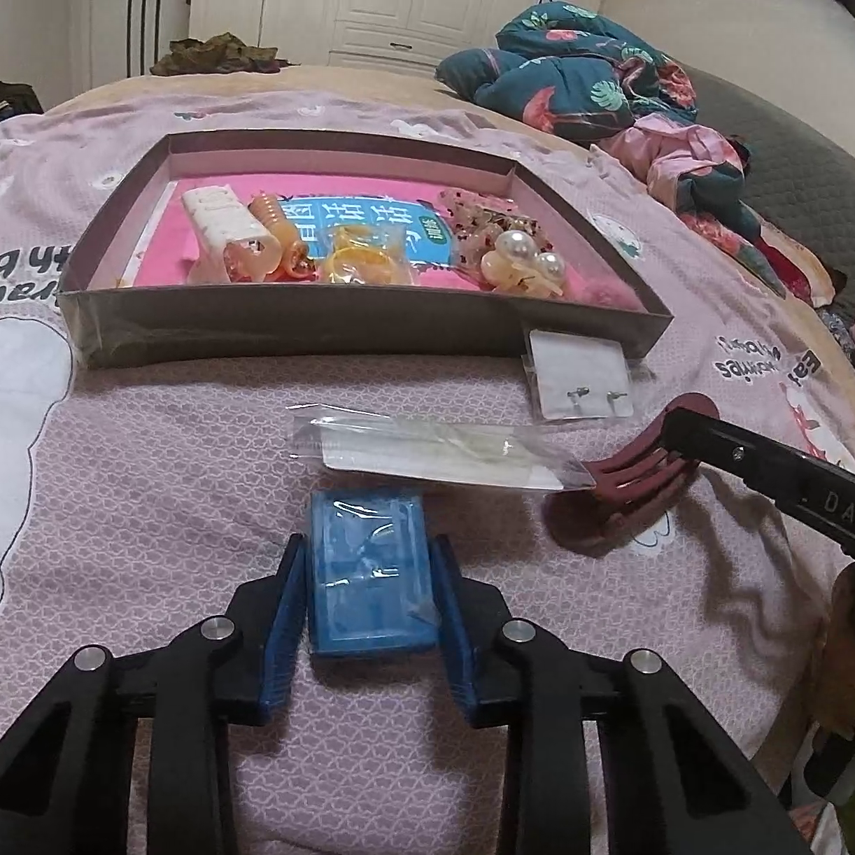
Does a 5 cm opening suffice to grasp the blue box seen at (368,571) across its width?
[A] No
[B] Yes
[B]
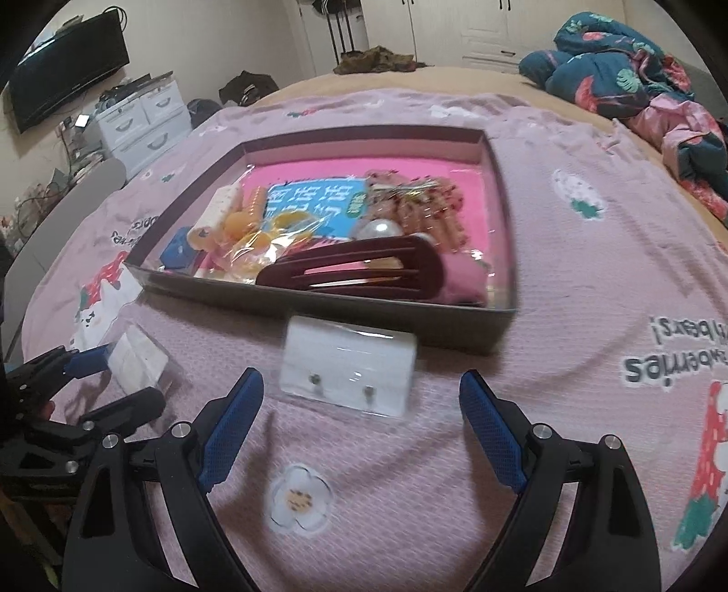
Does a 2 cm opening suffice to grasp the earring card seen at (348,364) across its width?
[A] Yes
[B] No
[B]
